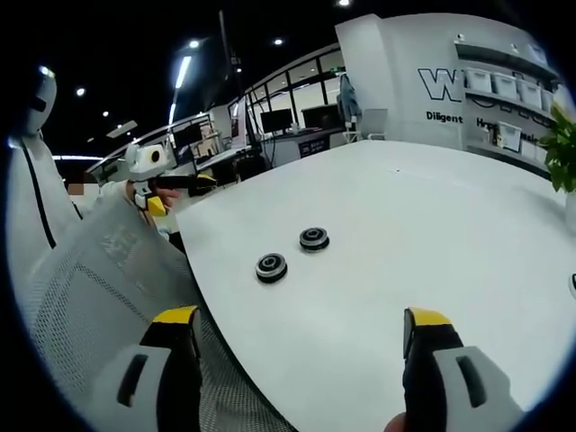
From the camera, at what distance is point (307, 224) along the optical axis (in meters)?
0.350

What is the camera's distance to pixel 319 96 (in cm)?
330.9

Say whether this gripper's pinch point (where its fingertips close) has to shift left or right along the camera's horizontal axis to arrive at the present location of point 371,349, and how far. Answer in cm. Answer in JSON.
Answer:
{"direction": "right", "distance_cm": 6.3}

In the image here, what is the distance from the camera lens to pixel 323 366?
13.2cm

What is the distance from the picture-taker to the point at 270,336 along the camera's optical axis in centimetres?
17.1

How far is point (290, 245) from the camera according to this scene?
0.304 metres

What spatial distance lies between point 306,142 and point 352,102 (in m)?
0.870

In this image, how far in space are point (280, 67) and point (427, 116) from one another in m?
3.324

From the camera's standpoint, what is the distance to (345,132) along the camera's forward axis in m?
2.292

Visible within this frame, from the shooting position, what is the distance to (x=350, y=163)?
66.1 centimetres

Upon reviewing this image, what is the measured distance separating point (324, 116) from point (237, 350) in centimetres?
287.4

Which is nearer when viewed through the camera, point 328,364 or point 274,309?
point 328,364

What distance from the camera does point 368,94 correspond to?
6.644ft

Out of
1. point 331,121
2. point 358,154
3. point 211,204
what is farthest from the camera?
point 331,121

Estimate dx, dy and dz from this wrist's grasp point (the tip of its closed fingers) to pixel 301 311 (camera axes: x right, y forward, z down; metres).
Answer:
(0.001, 0.067, 0.037)

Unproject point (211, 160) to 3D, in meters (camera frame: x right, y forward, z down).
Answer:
(-0.409, 0.808, -0.288)

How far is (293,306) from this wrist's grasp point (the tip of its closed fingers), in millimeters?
83

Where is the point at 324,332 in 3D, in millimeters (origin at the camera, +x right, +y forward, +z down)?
(27, 165, 110)

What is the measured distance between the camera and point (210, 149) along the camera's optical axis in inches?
154.22

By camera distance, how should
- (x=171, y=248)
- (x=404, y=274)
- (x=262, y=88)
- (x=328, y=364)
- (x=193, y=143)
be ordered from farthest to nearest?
(x=262, y=88)
(x=193, y=143)
(x=171, y=248)
(x=404, y=274)
(x=328, y=364)

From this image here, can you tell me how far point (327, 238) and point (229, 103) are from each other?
224.84 inches

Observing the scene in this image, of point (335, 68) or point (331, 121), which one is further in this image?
point (335, 68)

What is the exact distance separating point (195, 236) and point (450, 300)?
48.0 centimetres

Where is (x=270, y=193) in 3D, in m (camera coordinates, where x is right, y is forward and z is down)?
(-0.076, 0.537, -0.081)

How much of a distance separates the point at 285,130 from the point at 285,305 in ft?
9.576

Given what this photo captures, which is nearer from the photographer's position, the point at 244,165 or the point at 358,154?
the point at 358,154

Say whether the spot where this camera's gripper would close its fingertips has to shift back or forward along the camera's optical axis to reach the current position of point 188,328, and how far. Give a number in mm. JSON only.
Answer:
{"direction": "back", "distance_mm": 51}
